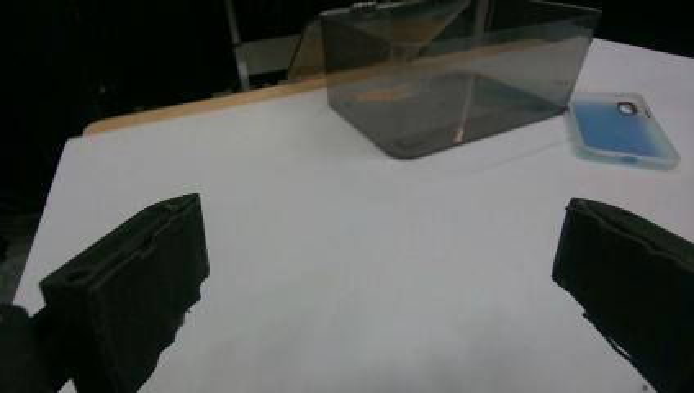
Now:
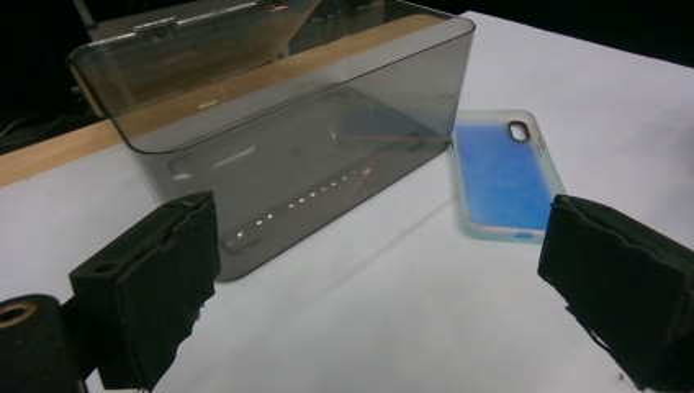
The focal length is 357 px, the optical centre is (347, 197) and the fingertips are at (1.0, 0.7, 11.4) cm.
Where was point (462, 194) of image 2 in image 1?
[577, 136]
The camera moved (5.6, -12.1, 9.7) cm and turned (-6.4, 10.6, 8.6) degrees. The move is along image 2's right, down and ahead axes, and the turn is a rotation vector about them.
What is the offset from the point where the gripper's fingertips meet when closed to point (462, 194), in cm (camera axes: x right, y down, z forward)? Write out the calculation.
Match in image 1: (577, 136)
Lens distortion: small
With the camera's turn undone = (577, 136) rotated by (6.4, -10.6, -8.6) degrees = (484, 74)
Disparity in y = 74 - 194 = -120 px
Pixels from centre = 74 - 197 = -123 px
Depth = (focal length * move down - pixels from centre * move ahead) / disparity = (357 * (-12.1) - (-123) * 9.7) / (-120) = (-4319.7 - (-1193.1)) / (-120) = -3126.6 / (-120) = 26.1 cm
Right of the camera = (x - centre x) * depth / focal length = (462 - 347) * 26.1 / 357 = 8.4 cm
Down from the camera = (y - centre y) * depth / focal length = (194 - 197) * 26.1 / 357 = -0.2 cm
From the fingertips = (right, down, depth) - fingertips = (8.4, -0.2, 26.1) - (1.0, 0.7, 11.4) = (7.4, -0.9, 14.7) cm
Between the fingers? no
